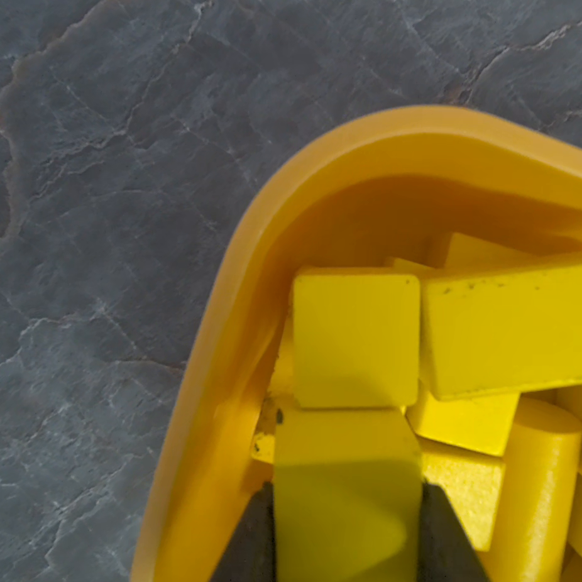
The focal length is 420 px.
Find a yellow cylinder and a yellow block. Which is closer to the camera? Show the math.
Yellow cylinder: at (522, 561), depth ≈ 14.1 cm
Yellow block: at (354, 307), depth ≈ 10.4 cm
Depths: 10.4 < 14.1
Closer to the camera: yellow block
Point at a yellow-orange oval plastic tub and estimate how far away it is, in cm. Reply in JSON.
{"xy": [464, 153], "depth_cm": 10.2}
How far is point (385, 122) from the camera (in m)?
0.09
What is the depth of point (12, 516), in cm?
16.7
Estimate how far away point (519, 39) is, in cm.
15.8
